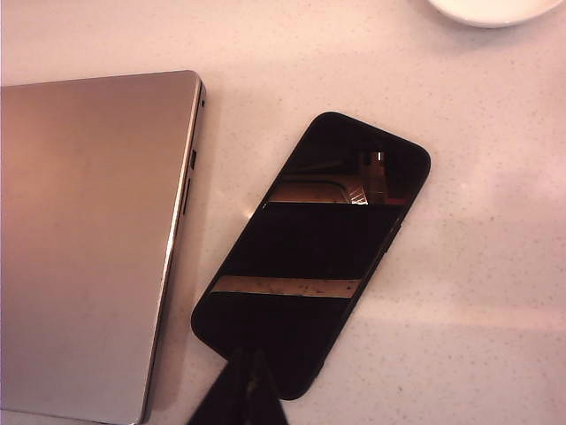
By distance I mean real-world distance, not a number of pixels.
line length the spot at x=22, y=249 to the spot at x=435, y=77: 29 cm
line length the table @ x=477, y=266 to the phone @ x=309, y=257: 9 cm
line length the spot at x=167, y=65 to the spot at x=173, y=184: 12 cm
line length the spot at x=39, y=42 to the spot at x=473, y=290: 40 cm
